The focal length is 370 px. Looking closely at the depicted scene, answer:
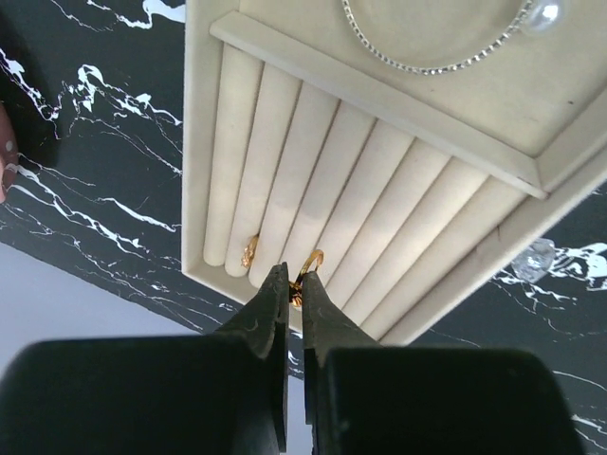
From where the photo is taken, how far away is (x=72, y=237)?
0.32 metres

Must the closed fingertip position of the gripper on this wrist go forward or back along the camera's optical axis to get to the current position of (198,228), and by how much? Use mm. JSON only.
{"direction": "forward", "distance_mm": 56}

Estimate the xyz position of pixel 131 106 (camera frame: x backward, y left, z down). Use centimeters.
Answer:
(-19.1, 9.0, -6.5)

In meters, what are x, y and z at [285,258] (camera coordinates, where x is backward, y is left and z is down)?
(-0.205, 0.011, 0.015)

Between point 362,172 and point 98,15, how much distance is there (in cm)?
13.5

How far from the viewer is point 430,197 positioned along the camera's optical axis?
146mm

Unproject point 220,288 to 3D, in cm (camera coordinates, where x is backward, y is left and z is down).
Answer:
(-22.8, 5.2, 3.6)

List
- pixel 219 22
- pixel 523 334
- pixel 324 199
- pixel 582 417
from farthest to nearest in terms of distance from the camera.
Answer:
pixel 582 417 > pixel 523 334 > pixel 324 199 > pixel 219 22

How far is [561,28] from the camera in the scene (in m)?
0.10

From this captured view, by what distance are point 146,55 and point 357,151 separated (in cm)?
10.6

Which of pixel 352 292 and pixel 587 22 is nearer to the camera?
pixel 587 22

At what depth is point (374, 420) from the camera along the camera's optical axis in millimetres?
30

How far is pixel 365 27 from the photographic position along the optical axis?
4.79 inches

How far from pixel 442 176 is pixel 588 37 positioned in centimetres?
5.6

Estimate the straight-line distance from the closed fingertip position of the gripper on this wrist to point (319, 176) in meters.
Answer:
0.04

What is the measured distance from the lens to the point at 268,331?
0.274ft

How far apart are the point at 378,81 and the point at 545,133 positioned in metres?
0.06

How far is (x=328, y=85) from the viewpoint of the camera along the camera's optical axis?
0.12 meters

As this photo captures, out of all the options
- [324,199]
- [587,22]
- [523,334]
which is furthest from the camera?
[523,334]

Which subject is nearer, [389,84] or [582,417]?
[389,84]

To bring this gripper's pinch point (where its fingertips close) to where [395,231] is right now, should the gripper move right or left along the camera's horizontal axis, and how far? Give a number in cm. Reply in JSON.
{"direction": "right", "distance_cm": 4.2}

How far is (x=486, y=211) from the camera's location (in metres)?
0.14

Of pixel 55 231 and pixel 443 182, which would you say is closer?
pixel 443 182

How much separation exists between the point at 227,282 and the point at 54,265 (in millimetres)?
263

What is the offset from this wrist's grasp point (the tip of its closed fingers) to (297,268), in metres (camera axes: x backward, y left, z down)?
(-0.058, 0.002, 0.002)

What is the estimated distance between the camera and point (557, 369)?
0.21m

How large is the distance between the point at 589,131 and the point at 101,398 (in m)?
0.14
